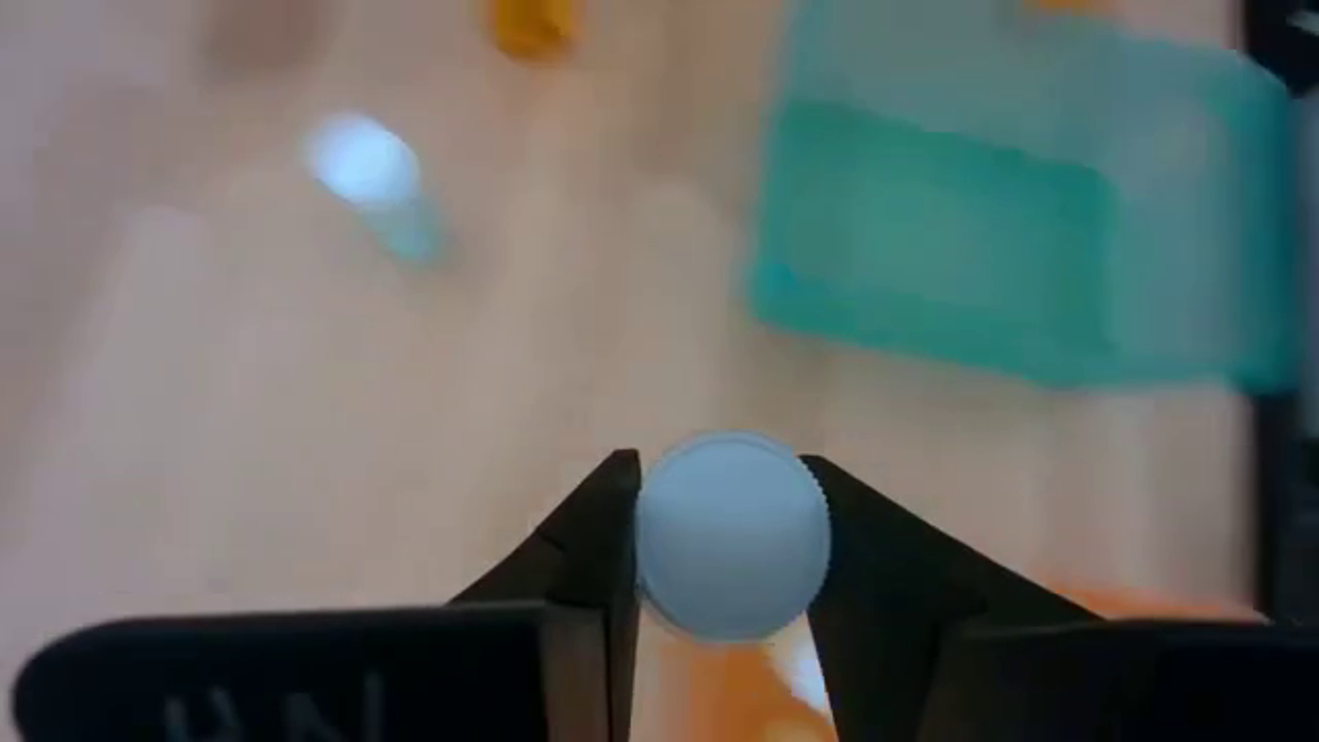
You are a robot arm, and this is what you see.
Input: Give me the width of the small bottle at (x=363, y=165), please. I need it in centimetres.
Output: ~2.6cm
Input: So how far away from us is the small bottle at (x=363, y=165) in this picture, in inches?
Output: ~8.3in
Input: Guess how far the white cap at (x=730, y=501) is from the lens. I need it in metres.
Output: ~0.089m
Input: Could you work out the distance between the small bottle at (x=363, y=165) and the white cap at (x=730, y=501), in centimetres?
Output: ~18.0cm
